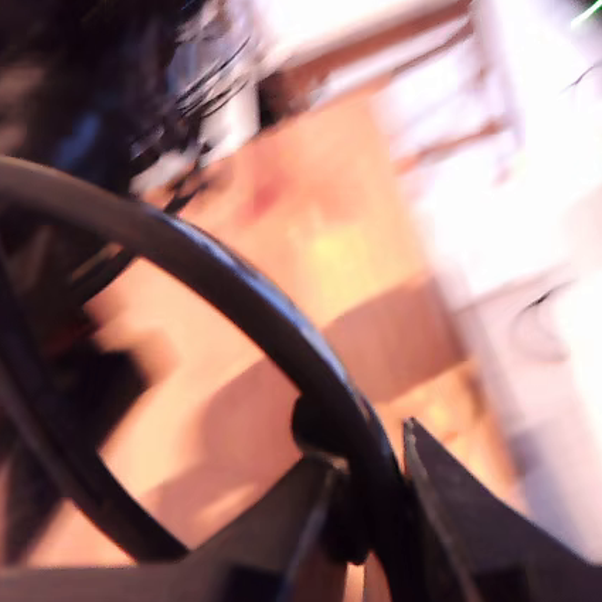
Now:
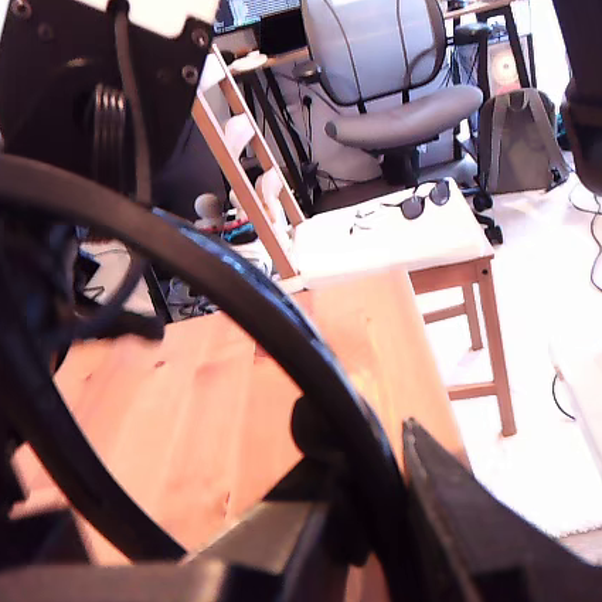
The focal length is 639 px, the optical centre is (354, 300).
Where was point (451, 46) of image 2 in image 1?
out of view
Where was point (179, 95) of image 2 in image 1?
moved
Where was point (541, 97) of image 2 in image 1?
out of view
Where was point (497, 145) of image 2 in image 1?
out of view
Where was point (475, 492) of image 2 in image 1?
on the gripper
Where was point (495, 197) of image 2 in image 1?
out of view
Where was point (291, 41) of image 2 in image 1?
out of view
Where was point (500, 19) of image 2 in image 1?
out of view
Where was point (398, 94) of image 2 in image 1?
out of view
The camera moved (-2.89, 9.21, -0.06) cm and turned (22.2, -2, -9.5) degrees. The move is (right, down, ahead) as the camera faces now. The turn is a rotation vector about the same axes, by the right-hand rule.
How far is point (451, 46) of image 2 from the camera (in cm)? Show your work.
In image 1: out of view, so can't triangulate
Depth by eye: about 272.0 cm
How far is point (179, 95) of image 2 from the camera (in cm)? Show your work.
In image 1: it moved, so can't triangulate
Depth by eye: about 22.3 cm
